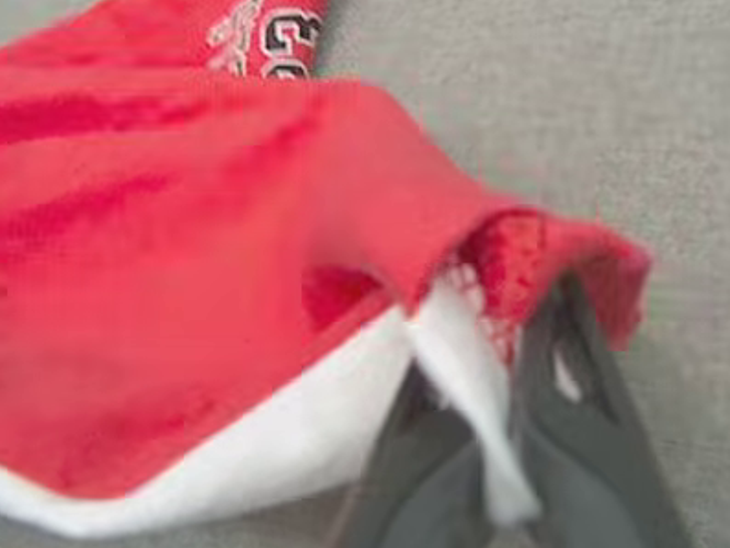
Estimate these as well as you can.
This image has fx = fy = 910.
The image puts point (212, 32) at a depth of 31.3 cm.
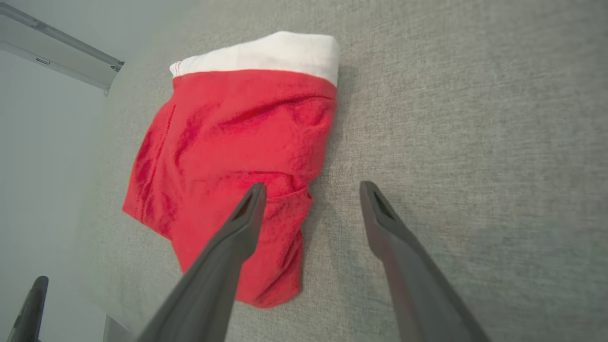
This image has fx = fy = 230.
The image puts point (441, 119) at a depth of 11.8 cm.
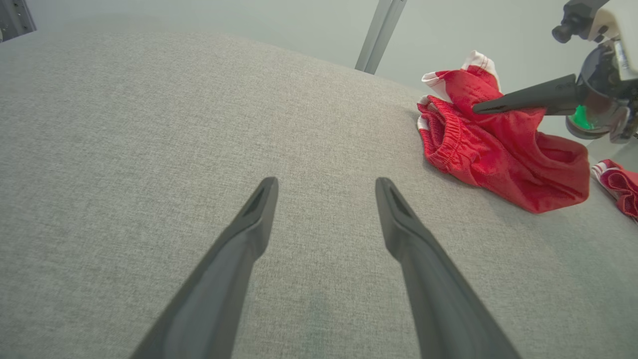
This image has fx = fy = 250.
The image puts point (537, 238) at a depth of 23.5 cm.
